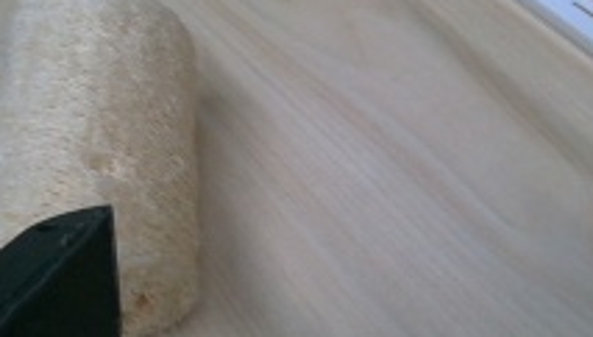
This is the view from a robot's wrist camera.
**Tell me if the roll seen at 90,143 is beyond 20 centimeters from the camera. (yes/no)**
No.

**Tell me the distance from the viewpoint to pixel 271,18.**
It's roughly 21.2 centimeters from the lens.

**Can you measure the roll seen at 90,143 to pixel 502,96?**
Close to 12.2 centimeters.

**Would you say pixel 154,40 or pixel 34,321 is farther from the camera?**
That's pixel 154,40.

